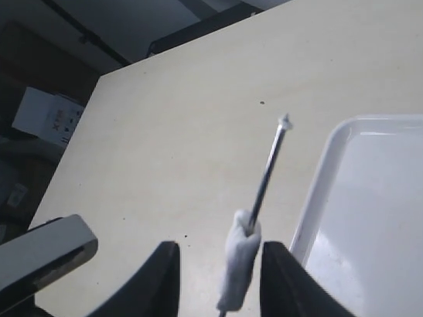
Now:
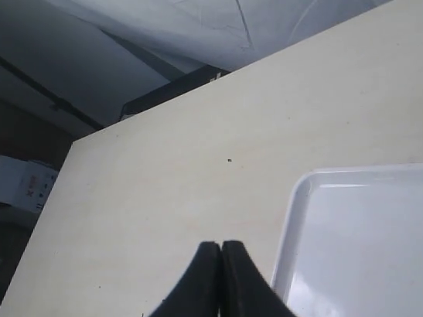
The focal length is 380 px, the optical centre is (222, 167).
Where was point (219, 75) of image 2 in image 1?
[253, 13]
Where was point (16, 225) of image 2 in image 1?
[42, 157]
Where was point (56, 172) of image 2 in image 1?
[81, 107]
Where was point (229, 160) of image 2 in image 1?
[261, 102]
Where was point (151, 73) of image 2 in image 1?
[182, 9]
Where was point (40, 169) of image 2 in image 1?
[66, 104]
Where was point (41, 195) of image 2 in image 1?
[66, 129]
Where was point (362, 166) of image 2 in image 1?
[409, 116]
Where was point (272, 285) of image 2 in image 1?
[298, 231]
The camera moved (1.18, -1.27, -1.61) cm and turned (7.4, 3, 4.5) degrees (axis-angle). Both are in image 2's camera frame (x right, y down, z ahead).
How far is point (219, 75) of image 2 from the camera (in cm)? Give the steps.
Match in image 1: (253, 13)
Lens distortion: small
With the camera's turn undone = (253, 13) rotated by (-7.4, -3, -4.5) degrees = (222, 67)
Parallax in y = 67 - 75 = -8 px, too small to triangulate
Depth ≈ 107.7 cm
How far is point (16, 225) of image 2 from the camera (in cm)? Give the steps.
Match in image 1: (42, 157)
Lens distortion: small
With the camera's turn undone = (42, 157) rotated by (-7.4, -3, -4.5) degrees = (17, 222)
Parallax in y = 222 - 225 = -3 px, too small to triangulate
Depth ≈ 199.2 cm
